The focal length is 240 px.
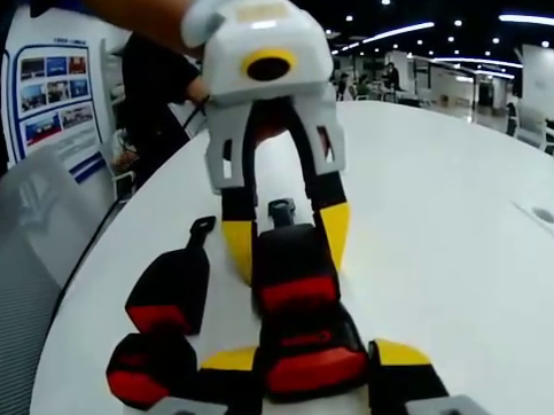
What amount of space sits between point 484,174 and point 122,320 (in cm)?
50.7

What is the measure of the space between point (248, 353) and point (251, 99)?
0.138m

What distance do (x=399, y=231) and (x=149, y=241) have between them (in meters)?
0.270

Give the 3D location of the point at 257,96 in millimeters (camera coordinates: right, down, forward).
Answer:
(-13, -67, 137)

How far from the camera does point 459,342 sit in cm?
9.4

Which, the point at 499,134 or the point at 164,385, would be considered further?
the point at 499,134

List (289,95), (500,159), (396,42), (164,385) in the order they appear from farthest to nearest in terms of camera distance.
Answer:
(396,42) → (500,159) → (289,95) → (164,385)

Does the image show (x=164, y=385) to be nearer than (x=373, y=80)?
Yes

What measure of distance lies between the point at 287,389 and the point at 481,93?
6.659 metres

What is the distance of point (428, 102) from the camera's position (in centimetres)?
465.1

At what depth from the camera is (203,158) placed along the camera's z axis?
553 millimetres

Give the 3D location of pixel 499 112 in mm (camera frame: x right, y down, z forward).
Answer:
(4814, -2421, 3419)

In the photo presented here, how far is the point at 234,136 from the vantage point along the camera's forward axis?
6.02 inches

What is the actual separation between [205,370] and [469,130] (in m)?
0.929

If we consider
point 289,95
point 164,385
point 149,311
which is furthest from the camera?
point 289,95

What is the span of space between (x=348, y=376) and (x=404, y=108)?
1.349 meters

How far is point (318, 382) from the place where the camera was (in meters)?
0.084

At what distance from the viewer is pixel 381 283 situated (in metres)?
0.150

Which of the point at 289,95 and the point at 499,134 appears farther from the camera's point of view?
the point at 499,134

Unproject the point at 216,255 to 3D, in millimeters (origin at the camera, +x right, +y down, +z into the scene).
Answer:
(-56, 42, 212)

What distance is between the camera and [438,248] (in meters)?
0.168

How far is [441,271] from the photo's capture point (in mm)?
146

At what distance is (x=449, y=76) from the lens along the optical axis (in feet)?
13.921
